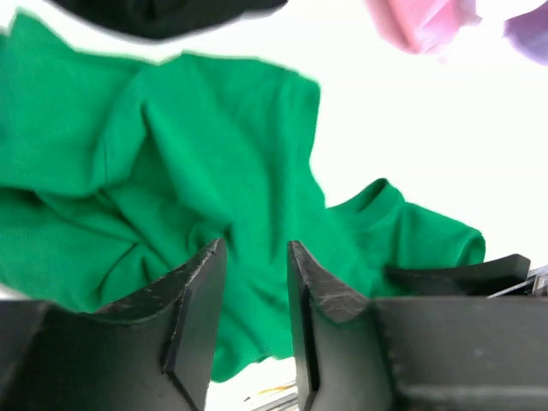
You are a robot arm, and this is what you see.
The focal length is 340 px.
(1) Point [34, 223] and point [388, 95]: how much farther off is the second one? Answer in a sentence.
Solution: Point [388, 95] sits 0.164 meters further back.
(2) ok so point [156, 384] and point [262, 188], which one is further away from the camera in this shot
Answer in a sentence.
Solution: I think point [262, 188].
(3) Of point [452, 132] and point [534, 115], which one is farther from the camera? Tell me briefly.
Solution: Farther: point [534, 115]
(4) What depth would a depth sensor at the camera report for point [141, 224]? Answer in a sentence.
Solution: It's roughly 0.205 meters from the lens.
(5) What's the as-the-crow-flies distance from point [452, 132] to point [388, 95]? Tell me briefly.
Solution: ~0.112 meters
